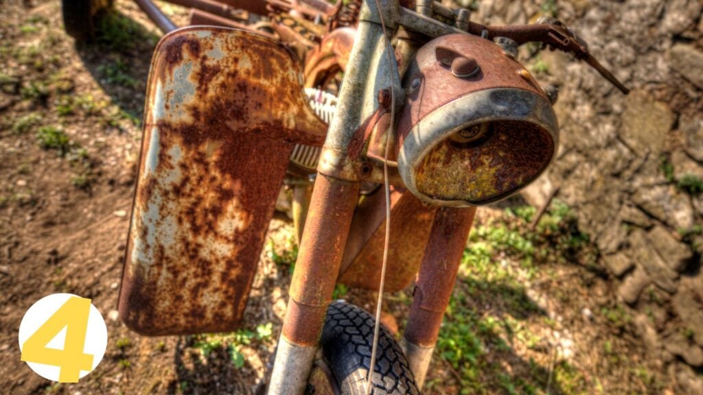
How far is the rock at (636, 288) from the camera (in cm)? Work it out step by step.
Opposite edges: (645, 271), (622, 301)
Real span ≈ 28.9 cm
Span in the image = √((645 - 622)² + (301 - 271)²) = 38 px
Focal length ≈ 400 px
Depth = focal length · real span / span in the image = 400 · 28.9 / 38 = 304.2 cm
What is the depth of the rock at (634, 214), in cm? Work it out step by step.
Opposite edges: (619, 212), (653, 222)
Real span ≈ 27.4 cm
Span in the image = √((653 - 619)² + (222 - 212)²) = 35 px
Depth = focal length · real span / span in the image = 400 · 27.4 / 35 = 313.1 cm
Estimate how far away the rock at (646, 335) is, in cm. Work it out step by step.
Opposite edges: (637, 314), (657, 352)
Real span ≈ 31.9 cm
Span in the image = √((657 - 637)² + (352 - 314)²) = 43 px
Depth = focal length · real span / span in the image = 400 · 31.9 / 43 = 296.7 cm
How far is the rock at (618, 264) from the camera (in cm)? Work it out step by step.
Opposite edges: (606, 254), (622, 276)
Real span ≈ 20.9 cm
Span in the image = √((622 - 606)² + (276 - 254)²) = 27 px
Depth = focal length · real span / span in the image = 400 · 20.9 / 27 = 309.6 cm
